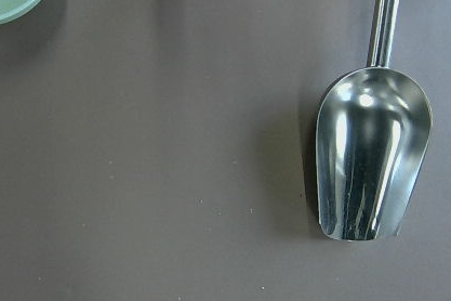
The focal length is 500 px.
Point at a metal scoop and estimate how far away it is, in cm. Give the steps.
Pixel: (375, 114)
Opposite edges: (323, 97), (426, 97)
Span in pixels = 426 − 323 = 103 px
Actual span ≈ 8.4 cm
Distance from the camera = focal length × actual span / span in pixels = 500 × 8.4 / 103 = 40.8 cm
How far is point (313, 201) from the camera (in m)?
0.433
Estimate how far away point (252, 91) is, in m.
0.441
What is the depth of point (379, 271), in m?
0.430
